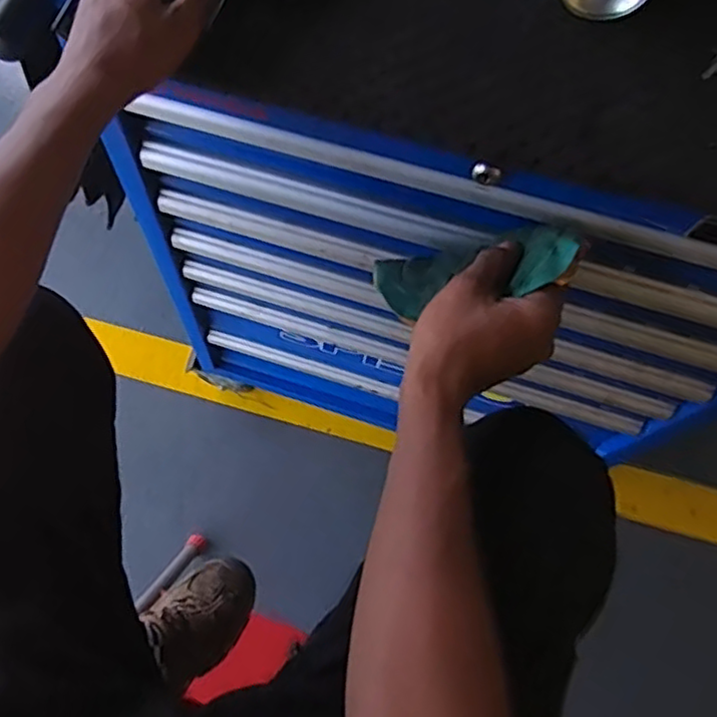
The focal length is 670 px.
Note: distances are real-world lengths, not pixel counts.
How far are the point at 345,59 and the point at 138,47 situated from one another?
15.3 cm

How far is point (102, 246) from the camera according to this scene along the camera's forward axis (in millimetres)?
1487

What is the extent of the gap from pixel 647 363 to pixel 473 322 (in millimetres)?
333

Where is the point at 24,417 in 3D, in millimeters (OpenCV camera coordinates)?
(-252, 45, 482)

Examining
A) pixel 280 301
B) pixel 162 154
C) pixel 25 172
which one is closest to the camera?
pixel 25 172

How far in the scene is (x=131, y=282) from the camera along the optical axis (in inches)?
59.86

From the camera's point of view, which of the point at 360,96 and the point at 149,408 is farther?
the point at 149,408

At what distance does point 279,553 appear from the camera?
1310 mm

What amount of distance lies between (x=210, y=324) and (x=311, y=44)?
59.7cm

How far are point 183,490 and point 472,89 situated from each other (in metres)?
1.051

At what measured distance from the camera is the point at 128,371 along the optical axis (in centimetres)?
138.2

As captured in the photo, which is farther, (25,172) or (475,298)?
(475,298)

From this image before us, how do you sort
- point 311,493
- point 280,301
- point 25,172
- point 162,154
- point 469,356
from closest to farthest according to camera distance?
1. point 25,172
2. point 469,356
3. point 162,154
4. point 280,301
5. point 311,493

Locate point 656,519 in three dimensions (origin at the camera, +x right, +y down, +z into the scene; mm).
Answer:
(588, 320, 1422)

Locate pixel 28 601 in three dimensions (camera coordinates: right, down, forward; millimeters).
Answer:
(-205, 150, 402)

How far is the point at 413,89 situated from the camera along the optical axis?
1.604 ft

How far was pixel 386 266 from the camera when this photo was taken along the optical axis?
56.4cm

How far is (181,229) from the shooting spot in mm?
760

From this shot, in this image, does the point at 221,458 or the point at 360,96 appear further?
the point at 221,458

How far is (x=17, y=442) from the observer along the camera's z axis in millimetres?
482

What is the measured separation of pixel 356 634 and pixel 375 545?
56mm

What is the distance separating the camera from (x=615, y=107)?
483 mm

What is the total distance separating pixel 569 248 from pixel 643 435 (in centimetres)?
47.7
